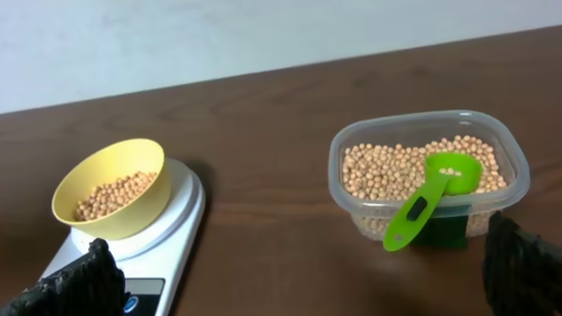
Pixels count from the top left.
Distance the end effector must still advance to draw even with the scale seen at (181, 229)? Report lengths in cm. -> 23.5 centimetres
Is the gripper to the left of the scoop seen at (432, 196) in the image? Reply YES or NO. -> YES
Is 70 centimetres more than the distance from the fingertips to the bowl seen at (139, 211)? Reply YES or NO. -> YES
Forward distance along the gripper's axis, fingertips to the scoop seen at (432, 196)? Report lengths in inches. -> 6.3 inches
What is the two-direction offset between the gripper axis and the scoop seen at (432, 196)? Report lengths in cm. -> 10.8 centimetres to the right / 8.5 centimetres down
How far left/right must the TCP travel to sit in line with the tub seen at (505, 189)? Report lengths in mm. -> 164 millimetres to the right
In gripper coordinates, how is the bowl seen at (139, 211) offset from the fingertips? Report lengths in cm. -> 14.4 centimetres to the left / 14.1 centimetres down / 21.6 centimetres forward
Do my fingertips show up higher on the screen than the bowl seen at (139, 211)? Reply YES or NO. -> NO
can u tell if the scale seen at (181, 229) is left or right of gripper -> left
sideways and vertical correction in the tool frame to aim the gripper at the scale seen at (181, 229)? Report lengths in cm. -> 11.3 centimetres to the left / 17.8 centimetres down
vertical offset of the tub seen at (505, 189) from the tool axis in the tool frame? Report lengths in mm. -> 80 millimetres down
